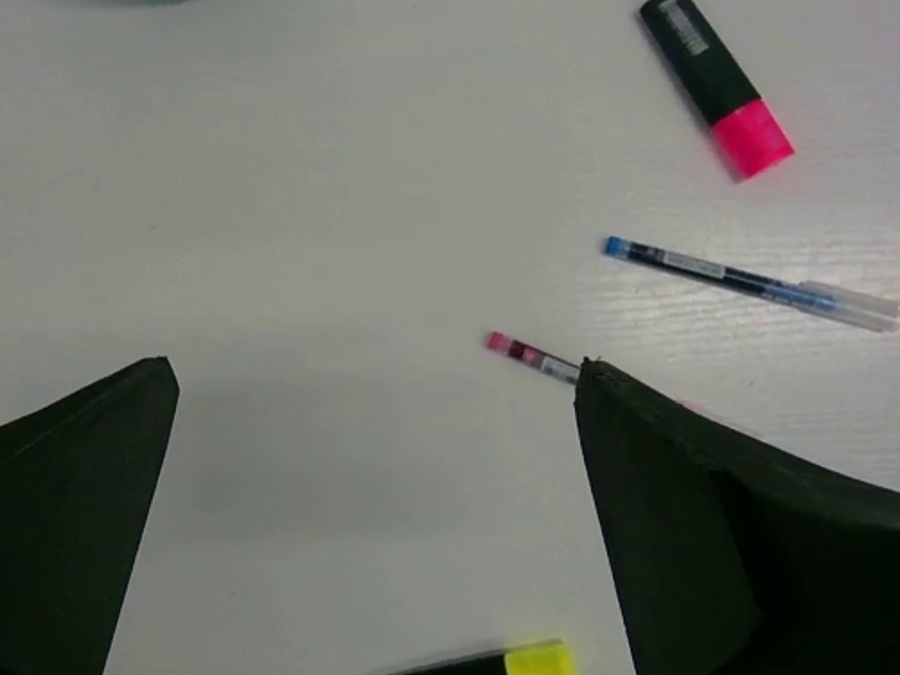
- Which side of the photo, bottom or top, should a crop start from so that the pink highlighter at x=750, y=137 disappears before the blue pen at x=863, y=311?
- Top.
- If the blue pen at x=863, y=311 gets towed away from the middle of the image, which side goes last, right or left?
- Left.
